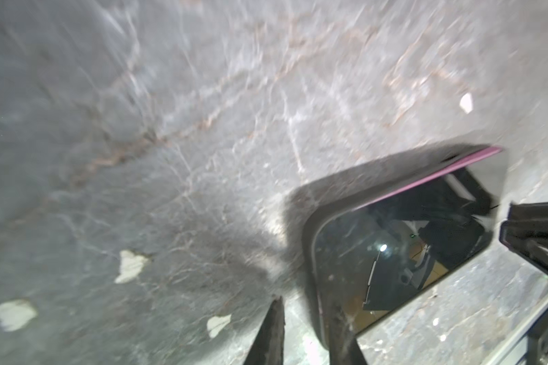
How far do the fingertips need to slide left or right to match up with the phone at x=389, y=239?
A) 0.043 m to the left
B) 0.043 m to the right
=> B
In the direction the fingers point, how far is the phone at x=389, y=239 ahead of the jaws?
A) 0.016 m
B) 0.008 m
C) 0.058 m
D) 0.030 m
=> D
